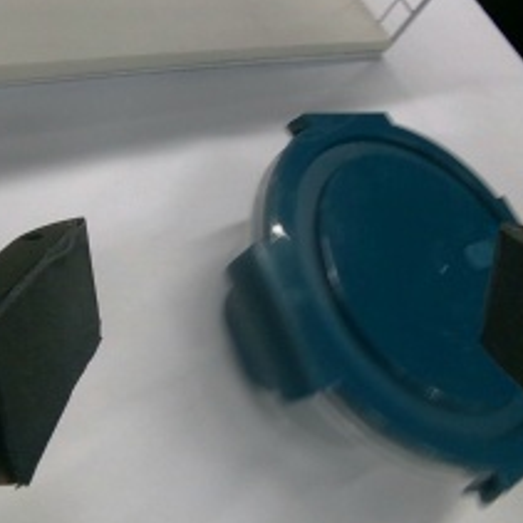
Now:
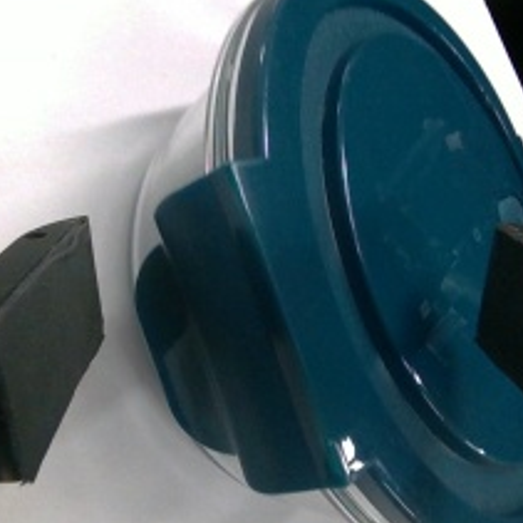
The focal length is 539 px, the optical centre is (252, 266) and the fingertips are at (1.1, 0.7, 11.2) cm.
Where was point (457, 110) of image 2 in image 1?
[432, 191]
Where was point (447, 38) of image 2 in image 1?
[420, 143]
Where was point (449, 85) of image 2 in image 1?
[427, 176]
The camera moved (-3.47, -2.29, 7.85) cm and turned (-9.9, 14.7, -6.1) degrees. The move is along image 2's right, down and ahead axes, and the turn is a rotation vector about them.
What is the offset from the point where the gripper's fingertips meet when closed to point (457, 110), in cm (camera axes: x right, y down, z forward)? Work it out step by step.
Same point in image 1: (432, 191)
Lens distortion: small
Without the rotation = (432, 191) rotated by (9.9, -14.7, 6.1) degrees = (303, 111)
Disparity in x = 303 - 457 = -154 px
Pixels from centre = 303 - 252 = 51 px
Depth = (focal length × move right - pixels from centre × move ahead) / disparity = (539 × (-3.47) - 51 × 7.85) / (-154) = (-1870.33 - 400.35) / (-154) = -2270.68 / (-154) = 14.7 cm
Right of the camera = (x - centre x) × depth / focal length = (457 - 252) × 14.7 / 539 = 5.6 cm
Down from the camera = (y - centre y) × depth / focal length = (110 - 266) × 14.7 / 539 = -4.3 cm
From the fingertips = (right, down, depth) - fingertips = (5.6, -4.3, 14.7) - (1.1, 0.7, 11.2) = (4.5, -5.0, 3.5) cm
Between the fingers? no
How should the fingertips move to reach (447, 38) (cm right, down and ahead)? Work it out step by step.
Same point in image 1: (420, 143)
Lens distortion: small
Without the rotation = (420, 143) rotated by (9.9, -14.7, 6.1) degrees = (298, 60)
Disparity in x = 298 - 447 = -149 px
Pixels from centre = 298 - 252 = 46 px
Depth = (focal length × move right - pixels from centre × move ahead) / disparity = (539 × (-3.47) - 46 × 7.85) / (-149) = (-1870.33 - 361.1) / (-149) = -2231.43 / (-149) = 15.0 cm
Right of the camera = (x - centre x) × depth / focal length = (447 - 252) × 15.0 / 539 = 5.4 cm
Down from the camera = (y - centre y) × depth / focal length = (38 - 266) × 15.0 / 539 = -6.3 cm
From the fingertips = (right, down, depth) - fingertips = (5.4, -6.3, 15.0) - (1.1, 0.7, 11.2) = (4.3, -7.0, 3.8) cm
Between the fingers? no
